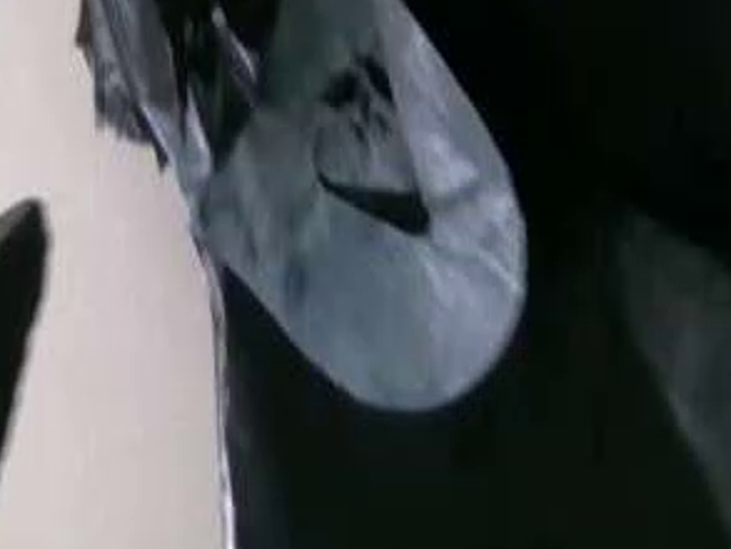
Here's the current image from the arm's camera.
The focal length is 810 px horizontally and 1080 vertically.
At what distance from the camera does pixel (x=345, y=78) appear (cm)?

Its depth is about 10.2 centimetres.

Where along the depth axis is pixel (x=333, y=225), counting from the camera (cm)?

The camera is 10.8 centimetres from pixel (x=333, y=225).

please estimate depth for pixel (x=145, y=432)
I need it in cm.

24.1 centimetres or so.

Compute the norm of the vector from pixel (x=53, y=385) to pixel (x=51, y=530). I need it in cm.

~5.1 centimetres

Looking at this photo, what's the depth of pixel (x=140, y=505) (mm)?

254 millimetres from the camera.

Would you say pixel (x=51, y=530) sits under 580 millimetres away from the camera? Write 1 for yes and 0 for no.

1

